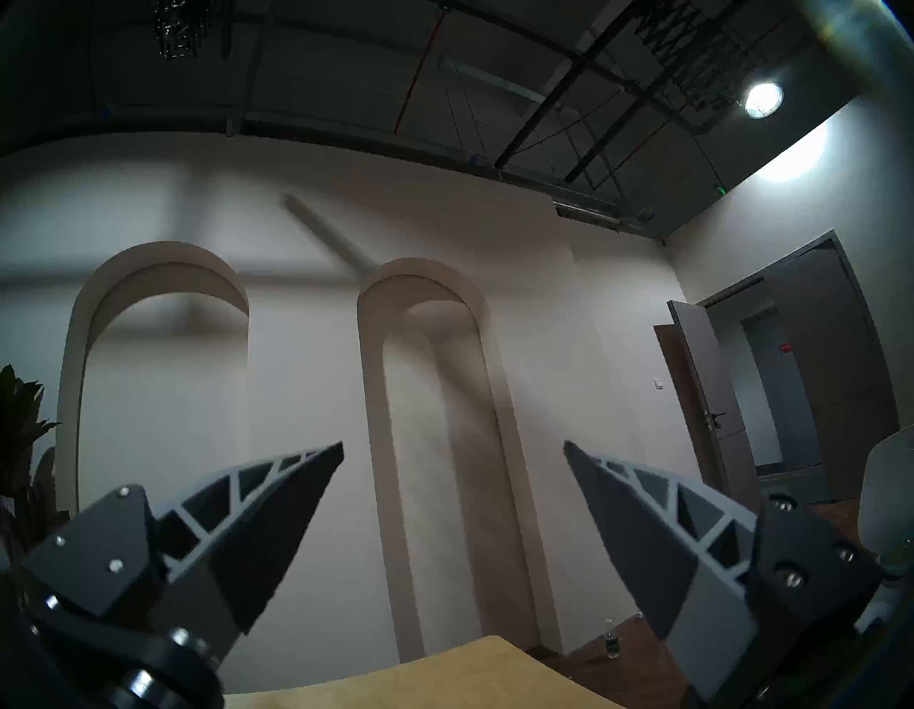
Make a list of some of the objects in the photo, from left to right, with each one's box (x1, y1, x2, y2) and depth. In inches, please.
1. clear plastic bottle: [604, 619, 619, 659]; 54.9 in
2. grey door: [668, 301, 762, 512]; 115.1 in
3. grey door: [742, 308, 822, 471]; 159.0 in

